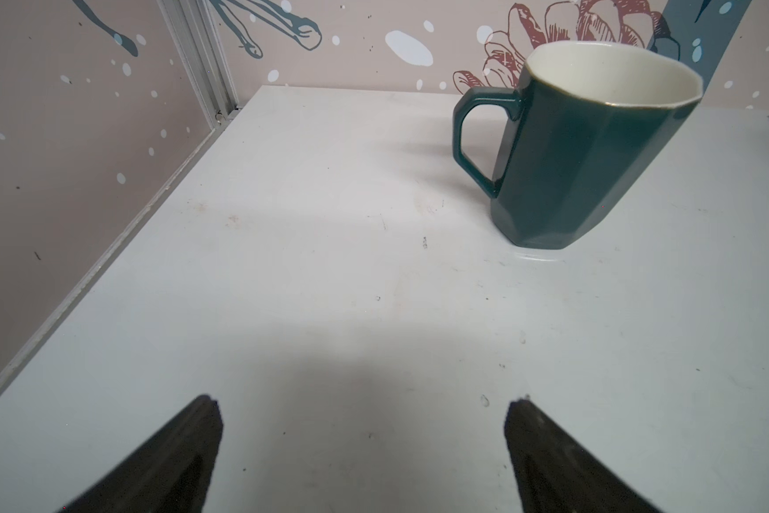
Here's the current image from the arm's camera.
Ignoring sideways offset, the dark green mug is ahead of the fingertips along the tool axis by 10 centimeters.
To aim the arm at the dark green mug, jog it 12 centimeters right and 6 centimeters up.
